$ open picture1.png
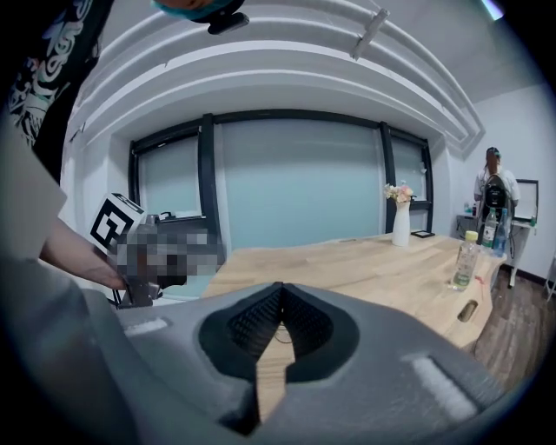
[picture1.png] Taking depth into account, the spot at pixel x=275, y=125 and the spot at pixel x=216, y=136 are 53.2cm apart.
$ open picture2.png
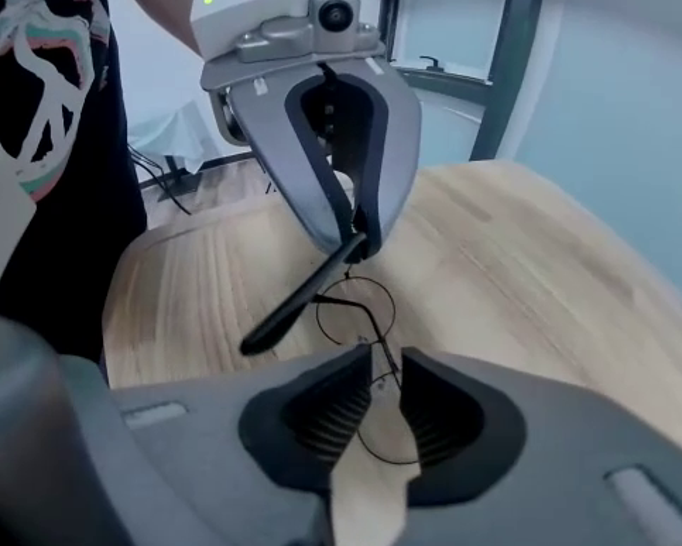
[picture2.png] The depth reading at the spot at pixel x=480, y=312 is 15.1cm.
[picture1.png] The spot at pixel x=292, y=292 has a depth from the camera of 9.2cm.
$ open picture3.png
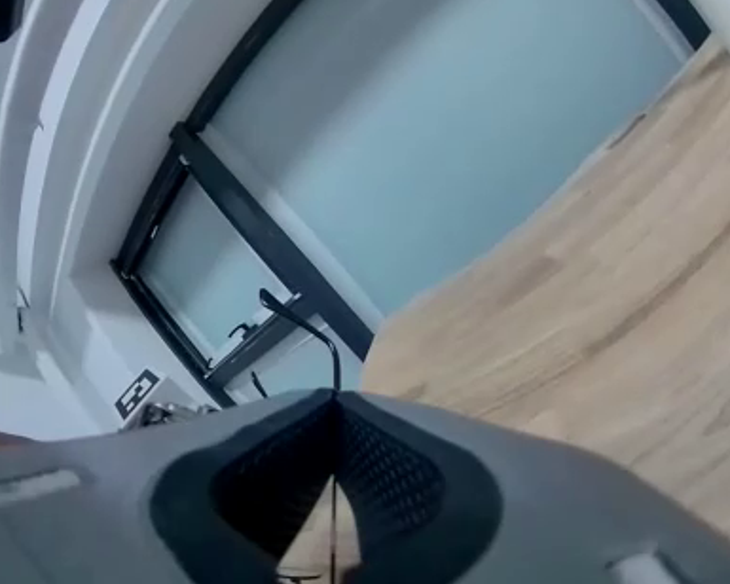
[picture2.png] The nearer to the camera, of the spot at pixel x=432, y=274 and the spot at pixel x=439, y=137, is the spot at pixel x=432, y=274.
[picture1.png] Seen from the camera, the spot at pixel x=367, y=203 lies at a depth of 119.2cm.
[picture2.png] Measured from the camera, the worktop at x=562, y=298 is 14.8cm away.
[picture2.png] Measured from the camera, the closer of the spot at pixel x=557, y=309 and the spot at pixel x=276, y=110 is the spot at pixel x=276, y=110.
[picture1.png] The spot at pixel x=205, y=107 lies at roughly 77.2cm from the camera.
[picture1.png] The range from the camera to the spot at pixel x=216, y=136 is 98.1cm.
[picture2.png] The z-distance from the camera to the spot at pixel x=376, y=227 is 9.6cm.
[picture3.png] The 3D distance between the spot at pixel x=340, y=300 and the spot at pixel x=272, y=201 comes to 47.5cm.
